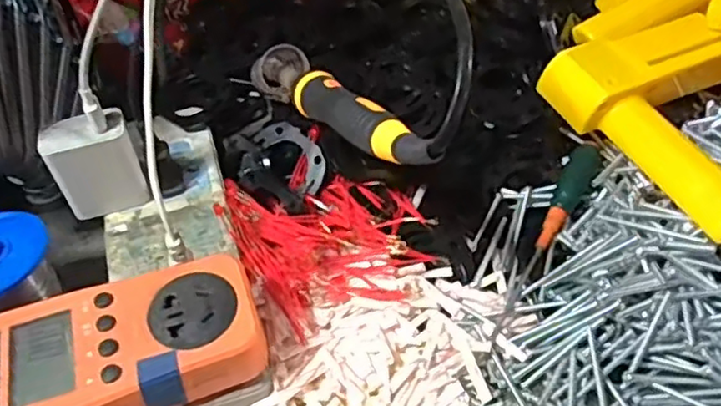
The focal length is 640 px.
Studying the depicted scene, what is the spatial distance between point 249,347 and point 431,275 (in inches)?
5.00

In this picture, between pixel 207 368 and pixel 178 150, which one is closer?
pixel 207 368

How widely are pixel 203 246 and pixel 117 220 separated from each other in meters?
0.061

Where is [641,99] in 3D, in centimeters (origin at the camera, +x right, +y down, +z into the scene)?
(16.6, -6.1, 38.2)

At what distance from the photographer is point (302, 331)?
0.344 metres

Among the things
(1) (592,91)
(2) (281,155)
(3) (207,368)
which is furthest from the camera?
(2) (281,155)

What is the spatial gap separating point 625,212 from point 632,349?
7.5 centimetres

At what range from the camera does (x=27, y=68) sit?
1.361 ft

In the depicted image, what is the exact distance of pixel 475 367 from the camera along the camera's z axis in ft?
1.105

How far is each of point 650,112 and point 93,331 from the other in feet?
1.062

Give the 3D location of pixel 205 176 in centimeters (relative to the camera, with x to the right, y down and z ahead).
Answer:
(-10.2, -1.7, 42.5)

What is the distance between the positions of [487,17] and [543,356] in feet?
0.807

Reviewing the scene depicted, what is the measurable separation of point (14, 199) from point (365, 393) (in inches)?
11.30

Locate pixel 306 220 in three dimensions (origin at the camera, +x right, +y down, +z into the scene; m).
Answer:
(-0.032, 0.010, 0.378)

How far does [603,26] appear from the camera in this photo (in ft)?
1.452

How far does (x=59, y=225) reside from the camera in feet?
1.468

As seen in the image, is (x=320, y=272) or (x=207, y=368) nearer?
(x=207, y=368)

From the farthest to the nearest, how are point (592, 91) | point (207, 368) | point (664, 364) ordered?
point (592, 91), point (664, 364), point (207, 368)

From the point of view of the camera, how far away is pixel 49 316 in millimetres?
313

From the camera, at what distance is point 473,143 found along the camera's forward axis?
430 mm

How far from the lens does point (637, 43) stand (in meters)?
0.403

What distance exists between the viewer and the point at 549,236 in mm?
370

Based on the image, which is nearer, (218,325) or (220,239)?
(218,325)
